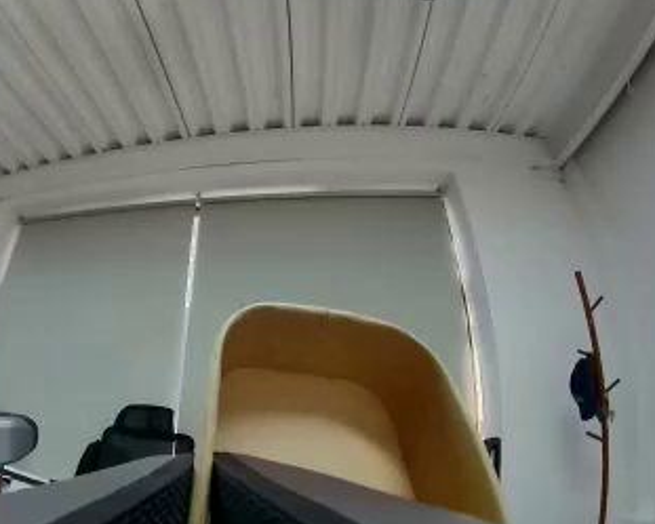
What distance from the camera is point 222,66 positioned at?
166.1cm

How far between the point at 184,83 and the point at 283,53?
61.1 centimetres

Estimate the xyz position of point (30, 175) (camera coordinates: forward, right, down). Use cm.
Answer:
(184.9, -232.6, -81.6)

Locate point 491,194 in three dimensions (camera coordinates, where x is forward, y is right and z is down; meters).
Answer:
(2.195, 1.100, -0.447)

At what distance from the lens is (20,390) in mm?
1363

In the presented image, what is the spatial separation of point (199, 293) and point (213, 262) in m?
0.236

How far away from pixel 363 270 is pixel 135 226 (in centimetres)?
161.2

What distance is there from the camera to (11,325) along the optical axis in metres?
1.542

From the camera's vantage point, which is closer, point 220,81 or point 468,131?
point 220,81

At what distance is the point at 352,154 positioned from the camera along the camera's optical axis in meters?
2.172

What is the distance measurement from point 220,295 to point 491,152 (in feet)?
6.901

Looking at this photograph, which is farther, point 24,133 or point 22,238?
point 22,238

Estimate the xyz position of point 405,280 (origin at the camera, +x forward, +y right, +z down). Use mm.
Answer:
(2069, 482, 112)

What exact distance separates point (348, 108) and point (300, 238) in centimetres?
90.7

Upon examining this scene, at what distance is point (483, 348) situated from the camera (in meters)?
1.840

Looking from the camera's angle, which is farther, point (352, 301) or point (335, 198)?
point (335, 198)

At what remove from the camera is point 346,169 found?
2.165 metres

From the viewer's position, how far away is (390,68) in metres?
1.843

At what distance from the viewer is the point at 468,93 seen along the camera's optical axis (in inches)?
79.90

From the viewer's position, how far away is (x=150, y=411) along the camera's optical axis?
1299 mm

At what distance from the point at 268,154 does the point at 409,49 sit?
105.7 centimetres
